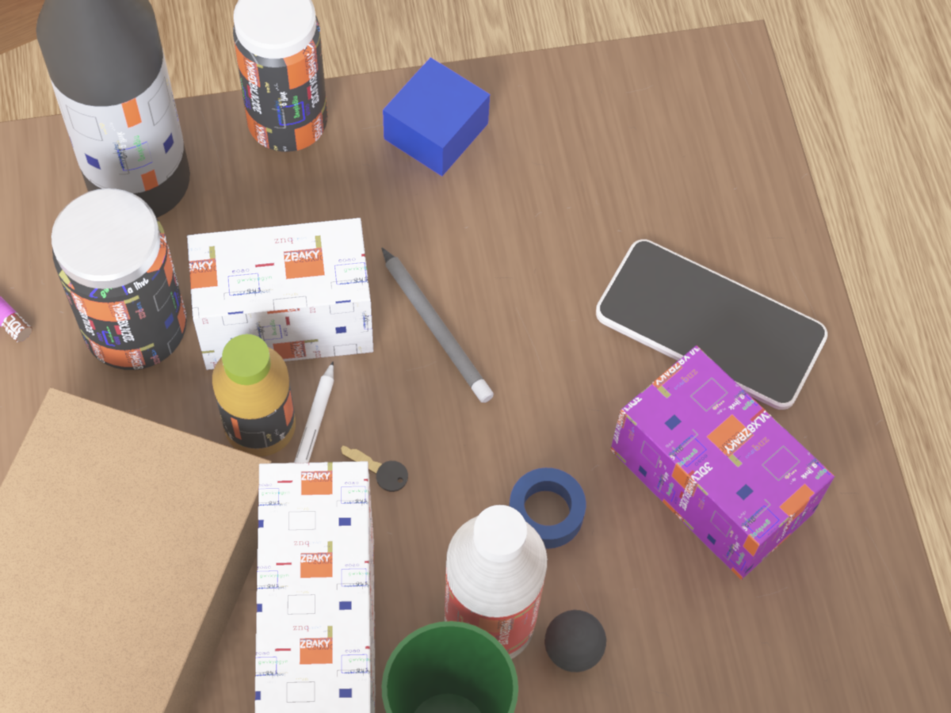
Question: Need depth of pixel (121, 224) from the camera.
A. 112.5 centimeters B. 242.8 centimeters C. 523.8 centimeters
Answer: A

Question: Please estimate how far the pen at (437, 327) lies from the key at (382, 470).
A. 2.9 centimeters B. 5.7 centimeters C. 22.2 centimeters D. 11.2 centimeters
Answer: D

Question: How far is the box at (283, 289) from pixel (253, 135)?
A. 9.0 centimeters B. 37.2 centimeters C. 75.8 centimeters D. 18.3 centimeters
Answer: D

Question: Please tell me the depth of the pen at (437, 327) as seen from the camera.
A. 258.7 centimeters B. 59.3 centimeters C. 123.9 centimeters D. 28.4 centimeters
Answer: C

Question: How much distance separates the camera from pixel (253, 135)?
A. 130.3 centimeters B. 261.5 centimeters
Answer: A

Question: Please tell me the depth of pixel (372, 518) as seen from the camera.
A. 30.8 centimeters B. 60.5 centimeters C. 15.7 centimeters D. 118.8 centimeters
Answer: D

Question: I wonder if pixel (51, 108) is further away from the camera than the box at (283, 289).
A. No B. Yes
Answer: B

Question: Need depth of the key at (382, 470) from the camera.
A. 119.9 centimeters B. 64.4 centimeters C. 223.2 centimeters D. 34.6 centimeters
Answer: A

